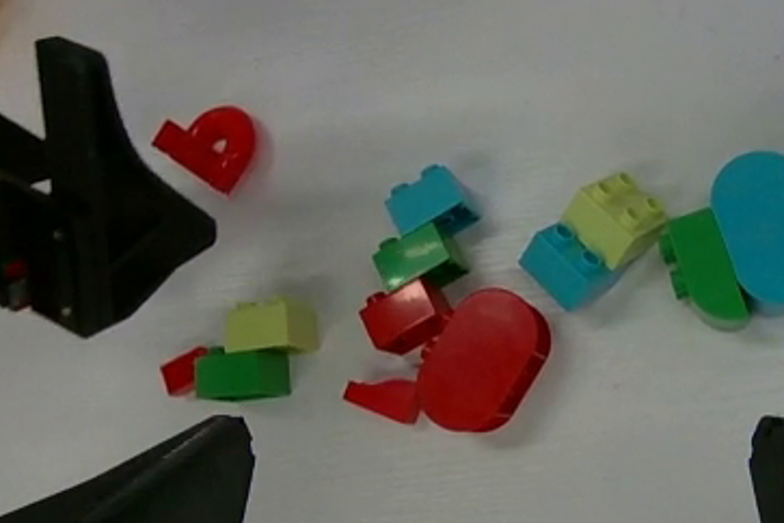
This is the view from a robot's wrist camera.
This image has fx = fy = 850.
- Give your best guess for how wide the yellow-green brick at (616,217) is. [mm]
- Around 36 mm
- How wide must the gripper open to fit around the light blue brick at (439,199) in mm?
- Around 33 mm
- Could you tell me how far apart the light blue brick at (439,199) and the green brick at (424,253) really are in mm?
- Around 24 mm
